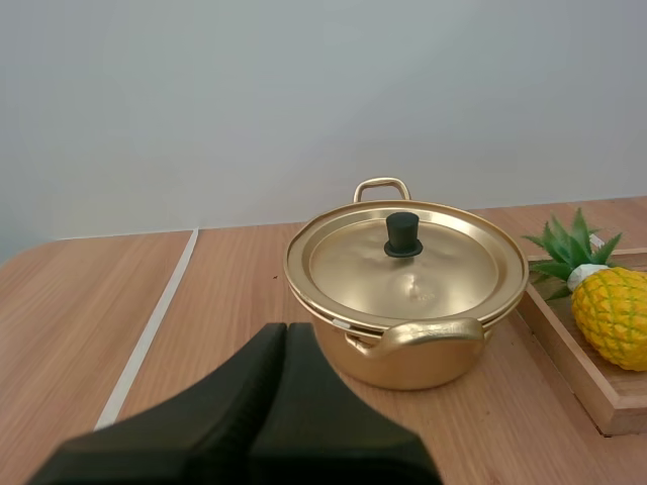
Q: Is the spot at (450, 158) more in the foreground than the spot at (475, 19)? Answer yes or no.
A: No.
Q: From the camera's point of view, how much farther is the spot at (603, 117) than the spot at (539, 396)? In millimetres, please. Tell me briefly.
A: Close to 184 millimeters.
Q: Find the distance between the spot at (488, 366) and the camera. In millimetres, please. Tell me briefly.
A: Somewhere near 283 millimeters.
